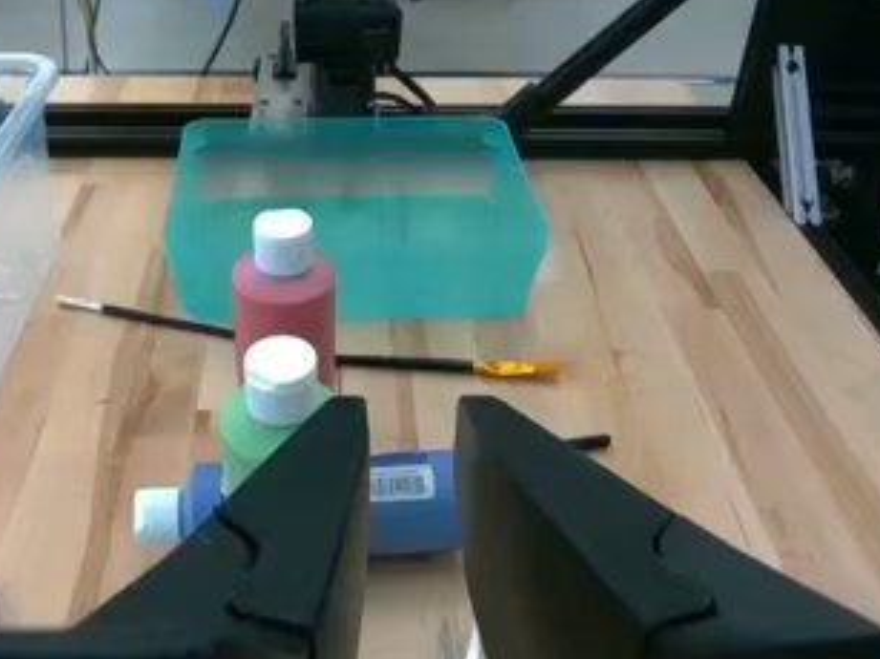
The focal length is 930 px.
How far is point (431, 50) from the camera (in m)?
3.210
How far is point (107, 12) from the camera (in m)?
3.428
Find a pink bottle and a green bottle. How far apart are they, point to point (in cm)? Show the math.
Pink bottle: at (282, 270), depth ≈ 42.3 cm
Green bottle: at (282, 391), depth ≈ 33.4 cm
Offset across the image ≈ 4.3 cm
Depth offset = 42.3 - 33.4 = 8.9 cm
Straight-line distance = √(offset across the image² + depth offset²) = √(4.3² + 8.9²) = 9.9 cm
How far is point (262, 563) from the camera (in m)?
0.066
